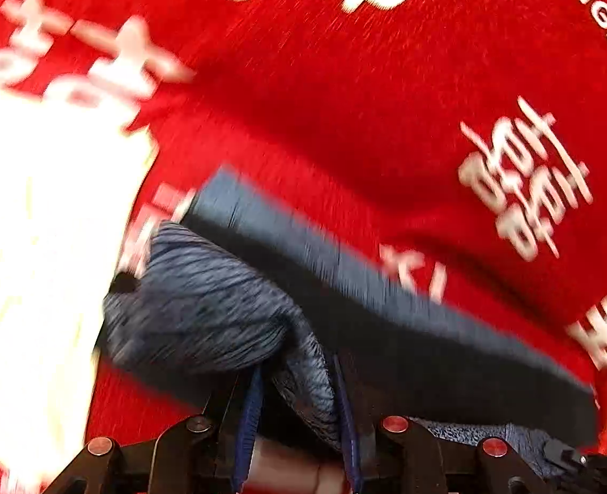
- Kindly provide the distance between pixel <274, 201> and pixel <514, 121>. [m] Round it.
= 0.27
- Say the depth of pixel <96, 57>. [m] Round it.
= 0.29
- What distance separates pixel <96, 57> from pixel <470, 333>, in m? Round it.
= 0.55
